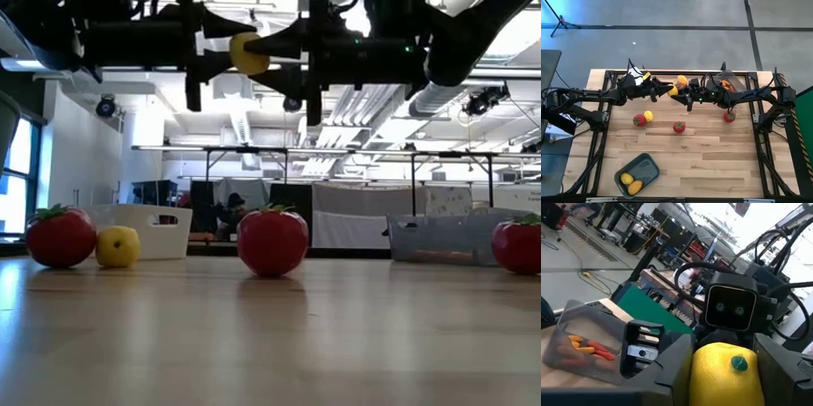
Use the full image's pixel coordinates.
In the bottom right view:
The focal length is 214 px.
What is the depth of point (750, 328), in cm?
20.6
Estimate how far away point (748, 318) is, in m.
0.20
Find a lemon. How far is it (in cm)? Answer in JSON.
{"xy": [727, 382], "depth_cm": 8.2}
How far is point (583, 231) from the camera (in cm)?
435.6
